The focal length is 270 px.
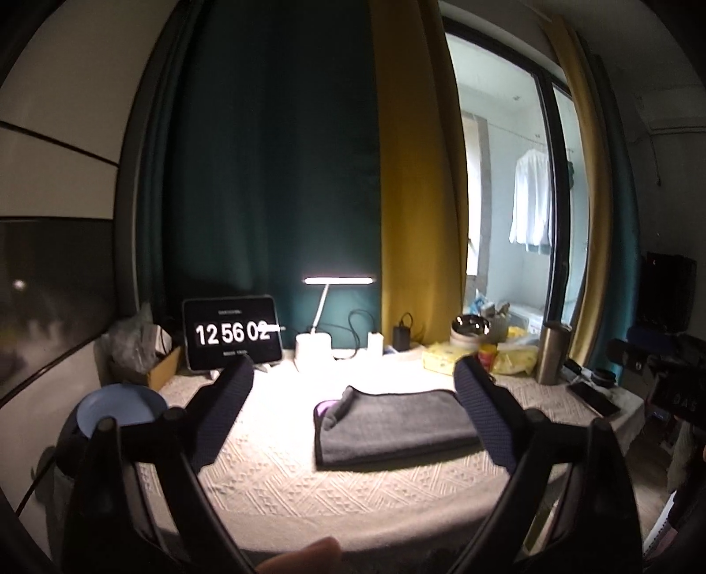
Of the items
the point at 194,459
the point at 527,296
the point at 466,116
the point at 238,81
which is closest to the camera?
the point at 194,459

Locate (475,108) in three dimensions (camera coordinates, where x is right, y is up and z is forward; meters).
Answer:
(1.283, 1.810, 2.121)

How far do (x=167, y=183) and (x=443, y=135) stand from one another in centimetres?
77.9

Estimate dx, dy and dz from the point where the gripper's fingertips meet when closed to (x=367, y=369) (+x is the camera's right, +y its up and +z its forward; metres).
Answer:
(0.043, -0.186, 0.556)

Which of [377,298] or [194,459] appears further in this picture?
[377,298]

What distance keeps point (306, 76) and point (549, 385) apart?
1047mm

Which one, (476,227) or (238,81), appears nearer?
(238,81)

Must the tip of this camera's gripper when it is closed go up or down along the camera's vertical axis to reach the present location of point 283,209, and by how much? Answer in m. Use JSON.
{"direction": "up", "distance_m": 0.233}

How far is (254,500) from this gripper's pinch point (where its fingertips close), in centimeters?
30.6

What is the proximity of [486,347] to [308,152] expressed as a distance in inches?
27.69

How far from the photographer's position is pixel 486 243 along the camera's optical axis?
2.41 meters

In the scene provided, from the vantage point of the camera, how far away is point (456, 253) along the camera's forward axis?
0.76 meters

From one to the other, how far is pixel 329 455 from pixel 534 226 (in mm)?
2143

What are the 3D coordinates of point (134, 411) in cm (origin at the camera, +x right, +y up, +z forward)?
(-41.8, -24.4, 35.3)

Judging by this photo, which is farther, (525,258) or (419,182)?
(525,258)

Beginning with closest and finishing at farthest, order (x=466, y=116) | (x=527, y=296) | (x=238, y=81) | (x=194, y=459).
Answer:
(x=194, y=459) < (x=238, y=81) < (x=466, y=116) < (x=527, y=296)

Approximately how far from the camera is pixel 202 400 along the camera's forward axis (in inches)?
3.03

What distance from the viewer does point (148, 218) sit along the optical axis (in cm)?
53.1

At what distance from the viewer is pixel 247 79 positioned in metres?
0.55

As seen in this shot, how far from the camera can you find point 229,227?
642mm

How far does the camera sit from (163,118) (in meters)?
0.48

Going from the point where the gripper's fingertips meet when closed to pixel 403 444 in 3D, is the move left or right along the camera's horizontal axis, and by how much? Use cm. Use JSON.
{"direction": "right", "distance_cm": 8.4}

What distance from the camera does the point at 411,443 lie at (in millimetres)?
371

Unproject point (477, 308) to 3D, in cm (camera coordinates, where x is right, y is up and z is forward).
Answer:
(40.2, -7.5, 79.3)

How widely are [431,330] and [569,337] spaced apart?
42.1 cm

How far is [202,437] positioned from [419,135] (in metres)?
0.79

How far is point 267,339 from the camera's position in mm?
669
